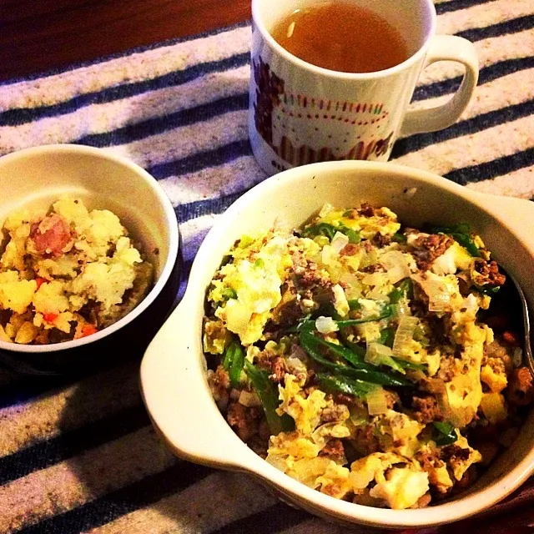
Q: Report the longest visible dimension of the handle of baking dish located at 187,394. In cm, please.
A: It's 6.2 centimetres long.
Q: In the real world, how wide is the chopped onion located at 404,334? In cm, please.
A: The chopped onion located at 404,334: about 0.8 centimetres.
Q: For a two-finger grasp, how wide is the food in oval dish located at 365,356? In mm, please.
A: roughly 150 millimetres
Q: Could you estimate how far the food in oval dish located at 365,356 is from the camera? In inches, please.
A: Depth: 15.7 inches.
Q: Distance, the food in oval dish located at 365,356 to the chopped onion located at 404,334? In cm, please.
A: Close to 2.0 centimetres.
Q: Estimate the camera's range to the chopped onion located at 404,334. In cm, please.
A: 40.0 centimetres or so.
